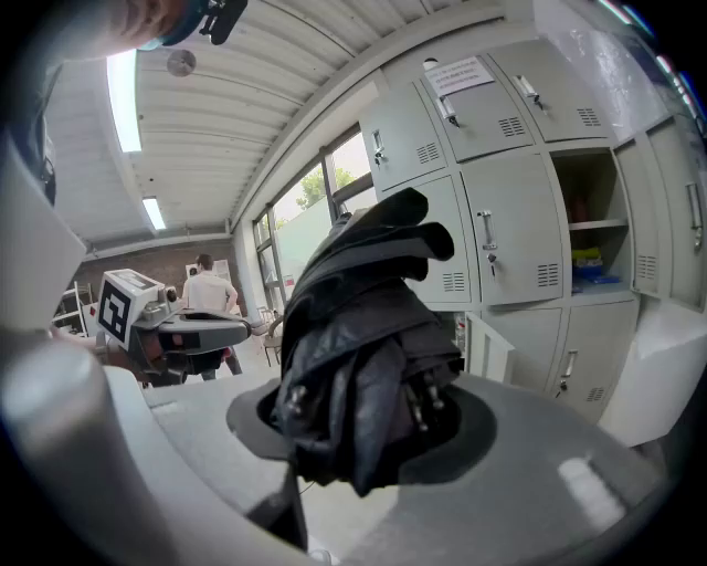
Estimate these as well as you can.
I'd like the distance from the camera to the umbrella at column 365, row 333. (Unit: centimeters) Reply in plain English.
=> The distance between the lens and the umbrella at column 365, row 333 is 8 cm.
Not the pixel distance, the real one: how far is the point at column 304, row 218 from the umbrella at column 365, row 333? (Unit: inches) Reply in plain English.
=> The distance separating the point at column 304, row 218 and the umbrella at column 365, row 333 is roughly 99 in.
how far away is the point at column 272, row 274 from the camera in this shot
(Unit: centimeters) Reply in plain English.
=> The estimated depth of the point at column 272, row 274 from the camera is 329 cm.
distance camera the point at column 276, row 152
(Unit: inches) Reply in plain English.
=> The depth of the point at column 276, row 152 is 68 in.
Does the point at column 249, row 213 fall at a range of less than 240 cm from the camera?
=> No.
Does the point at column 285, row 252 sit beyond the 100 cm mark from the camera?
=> Yes.
